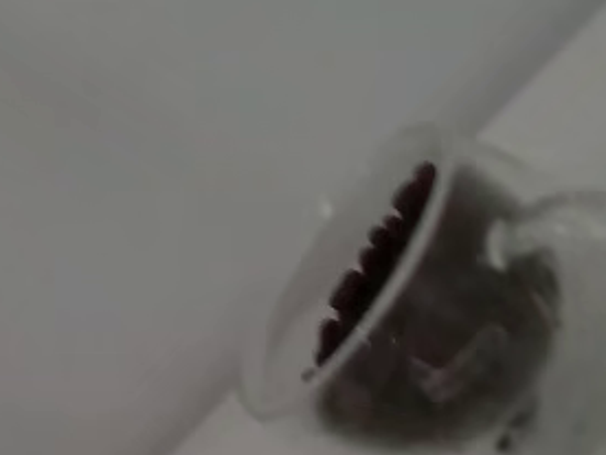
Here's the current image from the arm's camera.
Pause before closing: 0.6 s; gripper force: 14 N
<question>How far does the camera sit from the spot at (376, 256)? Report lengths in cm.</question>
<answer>37.3 cm</answer>
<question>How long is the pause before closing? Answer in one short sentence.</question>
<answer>The pause before closing is 0.6 s.</answer>
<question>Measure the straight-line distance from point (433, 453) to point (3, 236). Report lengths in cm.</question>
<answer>29.0 cm</answer>
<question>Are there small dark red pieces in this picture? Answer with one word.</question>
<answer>Yes</answer>
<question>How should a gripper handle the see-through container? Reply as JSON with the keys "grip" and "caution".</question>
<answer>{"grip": "hold it gently but firmly by the handle or the sides", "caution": "keep it upright so the contents do not spill"}</answer>
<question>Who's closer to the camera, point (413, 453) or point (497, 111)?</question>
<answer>Point (413, 453)</answer>
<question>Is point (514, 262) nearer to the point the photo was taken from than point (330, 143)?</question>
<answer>Yep</answer>
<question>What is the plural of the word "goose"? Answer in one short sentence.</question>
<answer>The plural of "goose" is "geese".</answer>
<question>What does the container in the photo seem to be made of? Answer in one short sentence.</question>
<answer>It seems to be made of clear glass or clear plastic.</answer>
